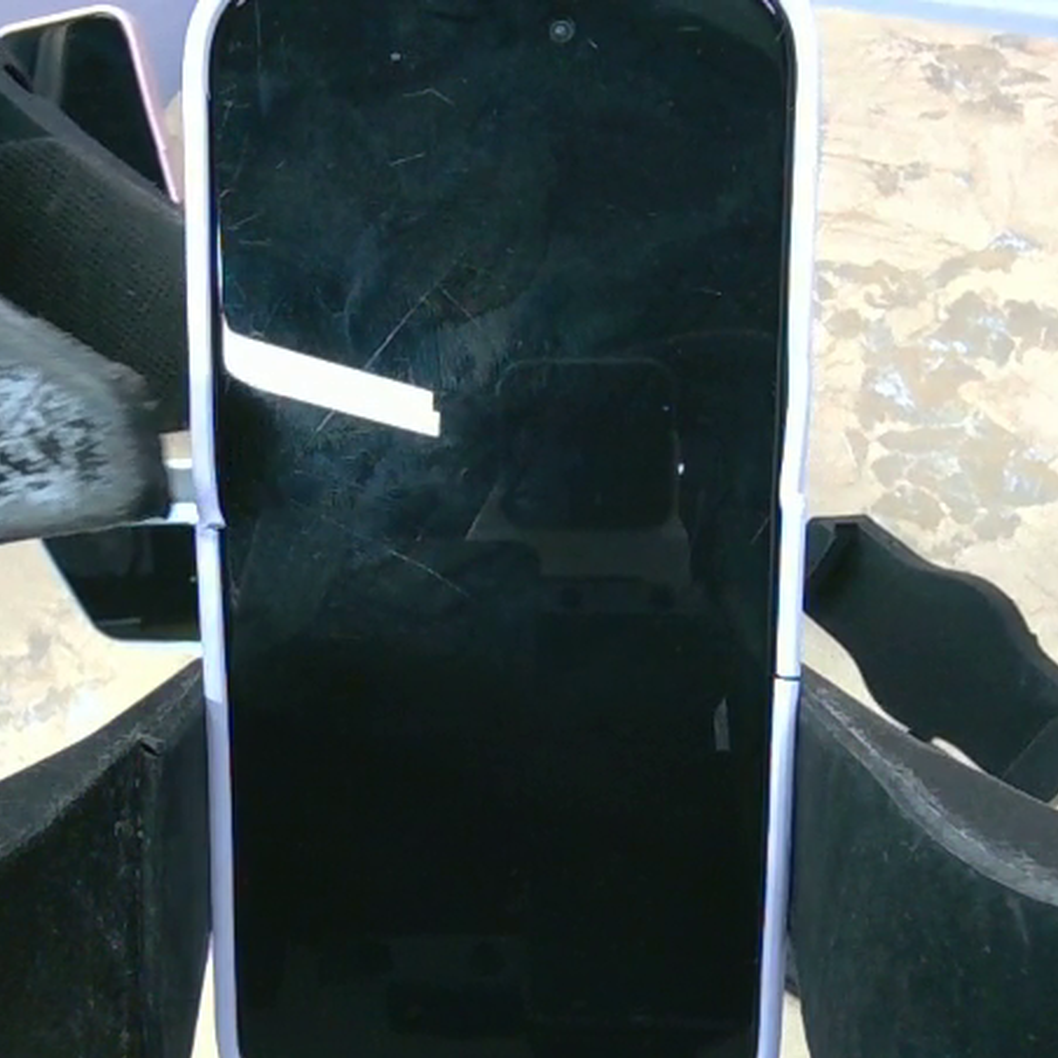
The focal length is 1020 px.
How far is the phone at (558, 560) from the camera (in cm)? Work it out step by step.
True size ≈ 7.1 cm
Opposite edges: (200, 560), (799, 560)
Size in pixels = 799 − 200 = 599 px
Depth = focal length × true size ÷ size in pixels = 1020 × 7.1 ÷ 599 = 12.1 cm
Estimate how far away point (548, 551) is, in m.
0.120
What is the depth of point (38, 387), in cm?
9.1
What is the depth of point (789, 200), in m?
0.114
